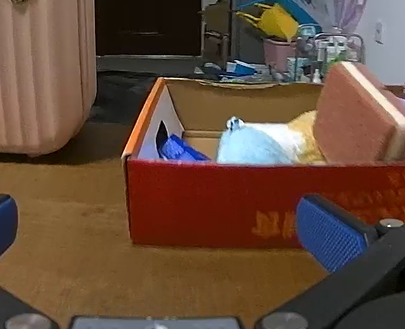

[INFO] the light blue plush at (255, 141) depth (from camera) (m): 0.326
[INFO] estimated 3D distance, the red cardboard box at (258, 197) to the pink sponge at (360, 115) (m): 0.096
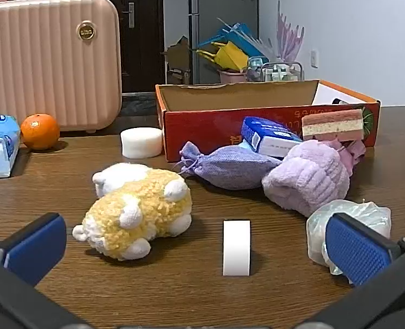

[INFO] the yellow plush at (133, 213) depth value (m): 0.317
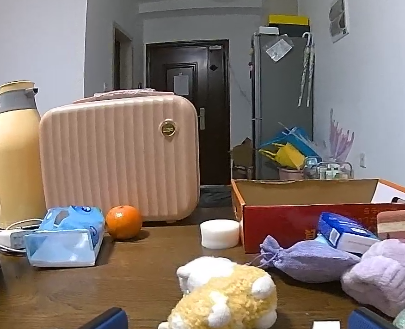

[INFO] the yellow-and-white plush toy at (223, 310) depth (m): 0.244
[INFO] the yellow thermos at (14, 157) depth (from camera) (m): 0.636
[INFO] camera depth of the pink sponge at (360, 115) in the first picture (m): 0.303
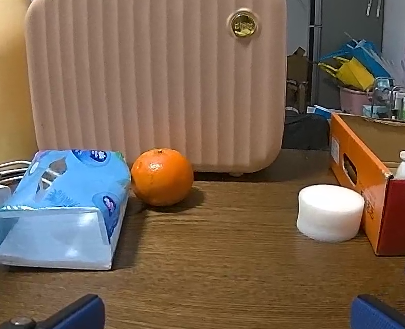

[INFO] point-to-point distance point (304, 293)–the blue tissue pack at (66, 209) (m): 0.181
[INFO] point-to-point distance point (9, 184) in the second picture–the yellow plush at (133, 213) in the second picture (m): 0.252
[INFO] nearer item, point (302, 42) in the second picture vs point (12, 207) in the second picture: point (12, 207) in the second picture
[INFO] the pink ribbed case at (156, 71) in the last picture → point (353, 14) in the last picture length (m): 2.756
